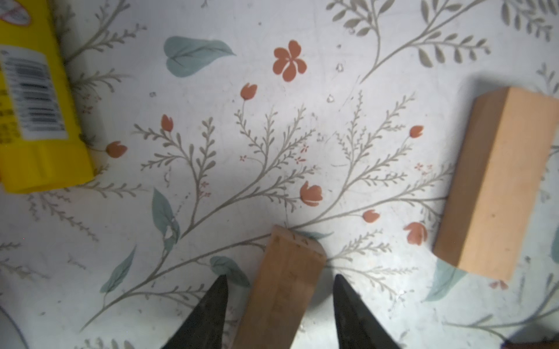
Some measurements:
camera depth of point (254, 241) - 9.8 cm.
range point (397, 256) to point (305, 297) - 5.1 cm.
point (305, 297) z-depth - 8.6 cm.
point (232, 115) observed depth - 9.5 cm.
range point (332, 90) to point (232, 115) - 5.0 cm.
